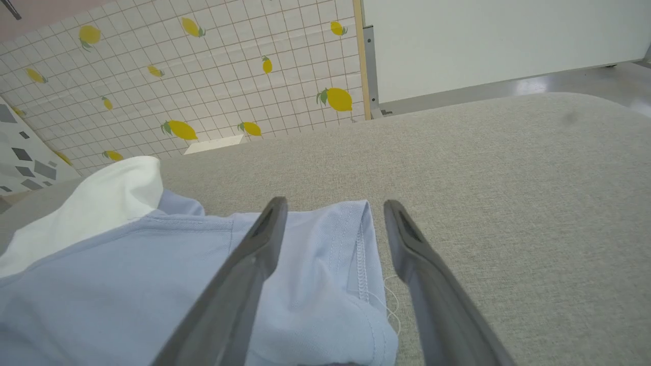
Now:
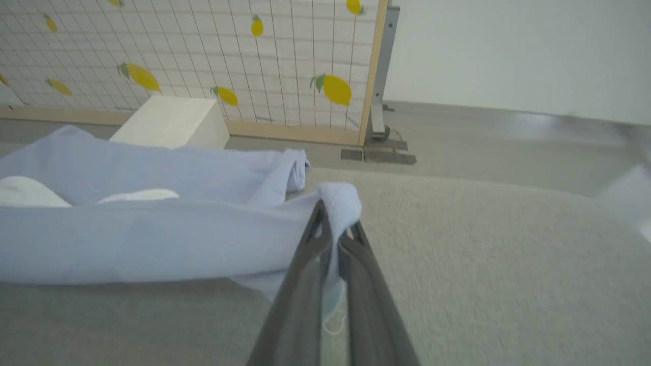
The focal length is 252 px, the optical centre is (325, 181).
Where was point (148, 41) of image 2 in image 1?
[184, 98]
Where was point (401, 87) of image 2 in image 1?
[393, 90]
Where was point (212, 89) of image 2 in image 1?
[239, 126]
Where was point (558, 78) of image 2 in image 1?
[523, 44]
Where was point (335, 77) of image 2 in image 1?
[335, 88]
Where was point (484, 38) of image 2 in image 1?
[448, 30]
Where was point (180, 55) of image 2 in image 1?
[210, 103]
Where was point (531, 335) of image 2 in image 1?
[519, 150]
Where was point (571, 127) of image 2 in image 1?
[554, 83]
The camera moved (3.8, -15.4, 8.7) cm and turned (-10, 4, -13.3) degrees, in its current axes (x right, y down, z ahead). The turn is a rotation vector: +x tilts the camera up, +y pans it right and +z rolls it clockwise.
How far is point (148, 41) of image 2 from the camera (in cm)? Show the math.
Match in image 1: (184, 98)
Lens distortion: too large to triangulate
Depth ~ 66.3 cm
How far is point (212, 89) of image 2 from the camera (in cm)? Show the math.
Match in image 1: (239, 126)
Lens distortion: small
With the camera's turn undone = (239, 126) rotated by (10, -4, 13.3) degrees = (235, 53)
Disparity in y = 53 - 89 = -36 px
Pixels from centre = 53 - 181 = -128 px
Depth = (focal length * move down - pixels from centre * move ahead) / disparity = (252 * (-15.4) - (-128) * 8.7) / (-36) = (-3880.8 - (-1113.6)) / (-36) = -2767.2 / (-36) = 76.9 cm
